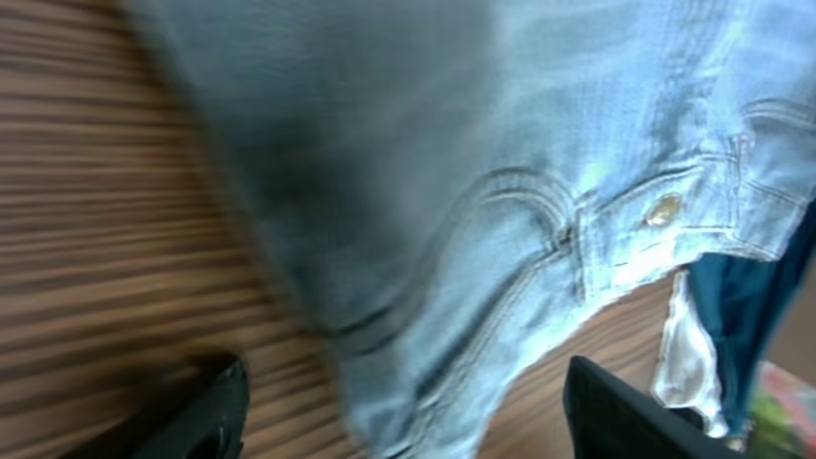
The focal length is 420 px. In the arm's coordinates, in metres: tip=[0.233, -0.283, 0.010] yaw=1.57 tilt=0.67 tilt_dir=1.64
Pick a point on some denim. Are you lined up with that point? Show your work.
Denim: pixel (457, 139)
Going straight down, the gripper lands at: (352, 328)
Offset right in the picture ≈ 0.036 m
Offset up in the picture ≈ 0.046 m
Picture right, in the arm's axes = (cos(yaw), sin(yaw)) = (cos(1.57), sin(1.57)) = (0.001, 1.000)
Picture up, in the arm's axes = (-sin(yaw), cos(yaw)) = (-1.000, 0.001)
Move = offset right × picture right + offset up × picture up = 0.036 × (0.001, 1.000) + 0.046 × (-1.000, 0.001) = (-0.046, 0.036) m
Target = tip + move = (0.233, -0.283) + (-0.046, 0.036) = (0.187, -0.247) m
Distance to move = √((-0.046)² + 0.036²) = 0.058 m
Lined up (within 0.02 m)? 0.058 ≥ 0.02, so no
